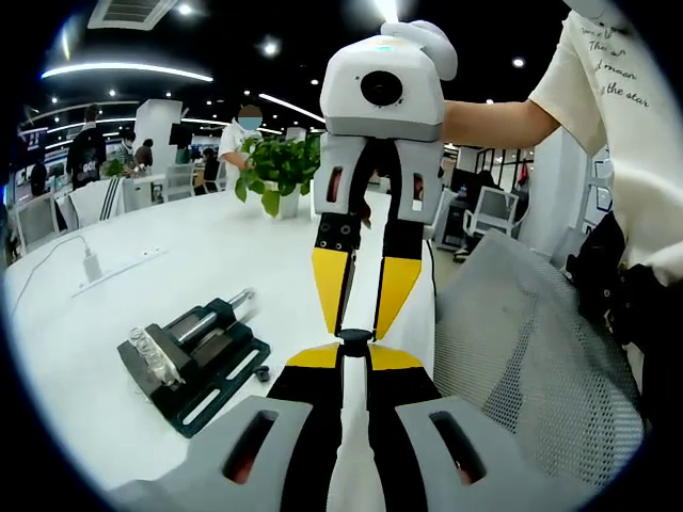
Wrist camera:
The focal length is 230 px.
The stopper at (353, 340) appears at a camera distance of 11.5 centimeters.
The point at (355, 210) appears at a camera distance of 13.8 centimeters.
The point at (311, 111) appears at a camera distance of 489.3 centimeters.
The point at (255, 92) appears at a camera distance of 391.0 centimeters.
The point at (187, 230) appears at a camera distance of 55.6 centimeters.
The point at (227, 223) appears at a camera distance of 66.5 centimeters.
